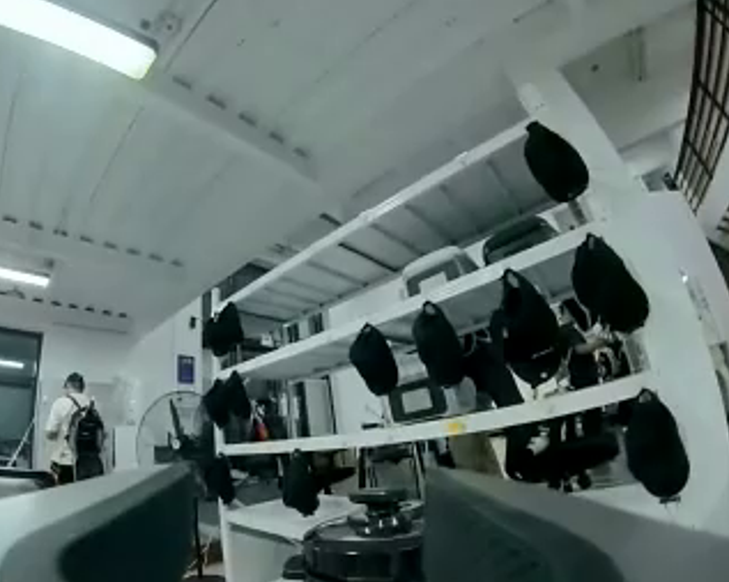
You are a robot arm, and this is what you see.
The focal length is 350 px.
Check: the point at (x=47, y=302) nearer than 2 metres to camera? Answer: No
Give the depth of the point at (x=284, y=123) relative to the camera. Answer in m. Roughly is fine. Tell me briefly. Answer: 2.1 metres.
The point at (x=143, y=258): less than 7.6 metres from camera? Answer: Yes
